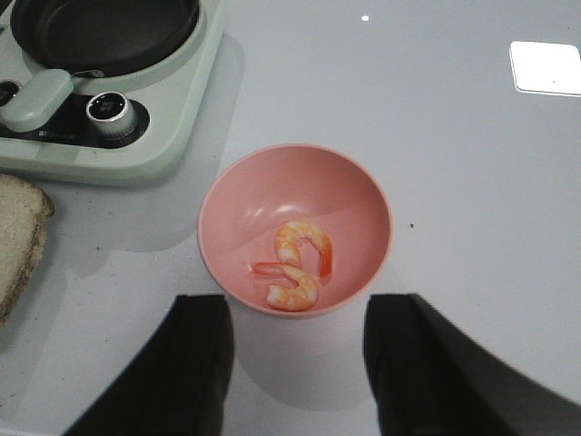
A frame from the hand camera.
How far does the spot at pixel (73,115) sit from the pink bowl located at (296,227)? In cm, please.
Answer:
Roughly 19.8 cm.
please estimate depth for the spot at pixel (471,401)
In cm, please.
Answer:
About 7.5 cm.
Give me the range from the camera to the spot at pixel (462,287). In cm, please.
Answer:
About 34.2 cm from the camera.
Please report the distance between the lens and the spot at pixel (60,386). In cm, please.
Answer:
About 31.3 cm.
